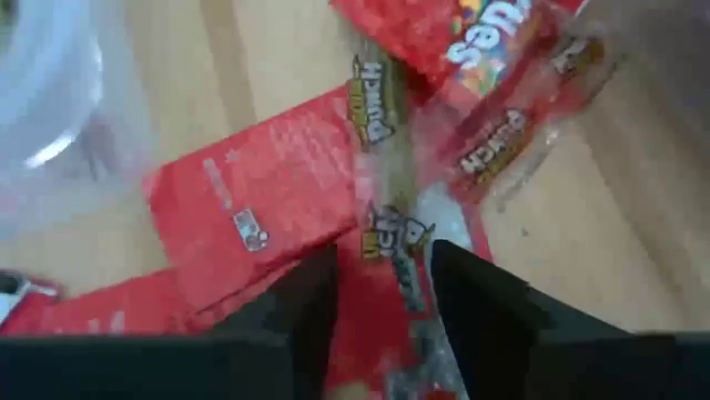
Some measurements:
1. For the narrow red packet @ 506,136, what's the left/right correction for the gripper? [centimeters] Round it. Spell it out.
four centimetres right
